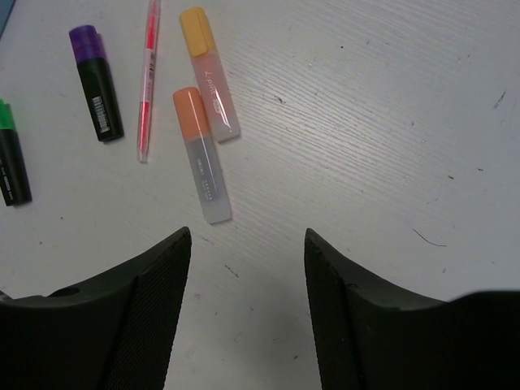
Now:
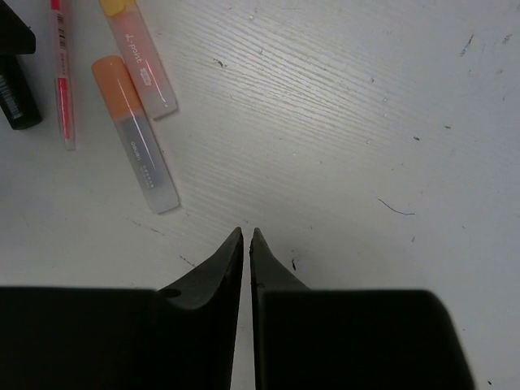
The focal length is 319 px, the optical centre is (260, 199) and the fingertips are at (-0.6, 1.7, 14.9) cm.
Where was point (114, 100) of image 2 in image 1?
[188, 123]
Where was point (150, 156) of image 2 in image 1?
[211, 172]
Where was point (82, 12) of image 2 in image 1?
[170, 52]
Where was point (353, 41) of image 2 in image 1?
[397, 90]
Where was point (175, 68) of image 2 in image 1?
[241, 101]
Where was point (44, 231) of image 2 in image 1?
[108, 231]
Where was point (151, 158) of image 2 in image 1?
[212, 174]
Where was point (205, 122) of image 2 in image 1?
[262, 148]
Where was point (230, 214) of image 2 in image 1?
[274, 231]
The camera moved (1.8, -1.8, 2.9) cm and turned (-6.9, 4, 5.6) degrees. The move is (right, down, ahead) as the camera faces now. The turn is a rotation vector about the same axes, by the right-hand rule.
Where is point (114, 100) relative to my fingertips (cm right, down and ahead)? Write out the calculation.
Same point in image 1: (188, 123)
Lens distortion: small
Corrected for the turn = (188, 123) rotated by (6.9, -4, -5.6) degrees = (152, 88)
Disparity in x = 152 − 114 = 38 px
Pixels from centre = 152 − 260 = -108 px
Depth = (focal length × move right − pixels from centre × move ahead) ÷ disparity = (319 × 1.8 − (-108) × 2.9) ÷ 38 = (574.2 − (-313.2)) ÷ 38 = 887.4 ÷ 38 = 23.4 cm
Right of the camera = (x − centre x) × depth ÷ focal length = (114 − 260) × 23.4 ÷ 319 = -10.7 cm
Down from the camera = (y − centre y) × depth ÷ focal length = (100 − 199) × 23.4 ÷ 319 = -7.3 cm
Offset = (right, down, depth) − fingertips = (-10.7, -7.3, 23.4) − (-0.6, 1.7, 14.9) = (-10.1, -9.0, 8.5) cm
Is that point where the fingertips would close? no
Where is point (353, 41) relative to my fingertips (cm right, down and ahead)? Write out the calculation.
Same point in image 1: (397, 90)
Lens distortion: small, but the shift is too small to rely on once the turn is undone
Depth by eye ≈ 22.0 cm
Right of the camera = (x − centre x) × depth ÷ focal length = (353 − 260) × 22.0 ÷ 319 = 6.4 cm
Down from the camera = (y − centre y) × depth ÷ focal length = (41 − 199) × 22.0 ÷ 319 = -10.9 cm
Offset = (right, down, depth) − fingertips = (6.4, -10.9, 22.0) − (-0.6, 1.7, 14.9) = (7.0, -12.6, 7.1) cm
Is that point where the fingertips would close? no
